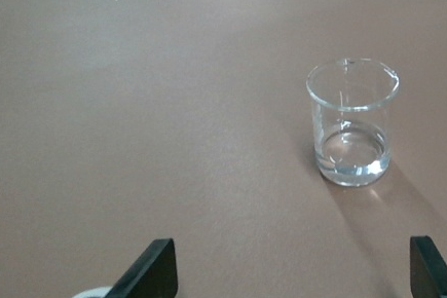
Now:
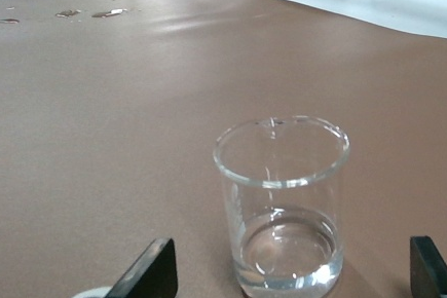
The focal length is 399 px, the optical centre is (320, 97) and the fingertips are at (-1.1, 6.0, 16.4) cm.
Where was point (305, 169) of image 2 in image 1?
[367, 98]
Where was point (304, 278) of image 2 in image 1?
[362, 168]
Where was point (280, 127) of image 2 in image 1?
[351, 66]
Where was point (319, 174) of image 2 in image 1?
[376, 103]
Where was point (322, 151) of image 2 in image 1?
[380, 86]
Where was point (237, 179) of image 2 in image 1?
[321, 102]
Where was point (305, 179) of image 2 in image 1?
[367, 106]
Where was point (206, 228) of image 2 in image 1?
[296, 130]
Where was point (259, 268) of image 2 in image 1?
[332, 159]
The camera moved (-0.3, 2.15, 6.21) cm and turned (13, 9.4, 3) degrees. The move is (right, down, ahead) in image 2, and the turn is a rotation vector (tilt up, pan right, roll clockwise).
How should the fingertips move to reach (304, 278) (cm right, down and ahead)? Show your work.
In image 1: (362, 168)
Lens distortion: small, but the shift is too small to rely on once the turn is undone
Estimated depth ≈ 15.6 cm
Right of the camera = (x − centre x) × depth / focal length = (304 − 320) × 15.6 / 399 = -0.6 cm
Down from the camera = (y − centre y) × depth / focal length = (278 − 97) × 15.6 / 399 = 7.1 cm
Offset = (right, down, depth) − fingertips = (-0.6, 7.1, 15.6) − (-1.1, 6.0, 16.4) = (0.5, 1.1, -0.8) cm
If I closed now, would that point be between the fingertips? maybe
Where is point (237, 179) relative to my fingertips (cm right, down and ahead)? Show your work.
In image 1: (321, 102)
Lens distortion: small
With the camera's turn undone = (321, 102) rotated by (-13, -9.4, -3) degrees = (256, 197)
Parallax in x = 256 − 237 = 19 px
Pixels from centre = 256 − 320 = -64 px
Depth = (focal length × move right − pixels from centre × move ahead) / parallax = (399 × (-0.3) − (-64) × 6.21) / 19 = (-119.7 − (-397.44)) / 19 = 277.74 / 19 = 14.6 cm
Right of the camera = (x − centre x) × depth / focal length = (237 − 320) × 14.6 / 399 = -3.0 cm
Down from the camera = (y − centre y) × depth / focal length = (179 − 97) × 14.6 / 399 = 3.0 cm
Offset = (right, down, depth) − fingertips = (-3.0, 3.0, 14.6) − (-1.1, 6.0, 16.4) = (-1.9, -3.0, -1.8) cm
If I closed now, would that point be between the fingertips? no
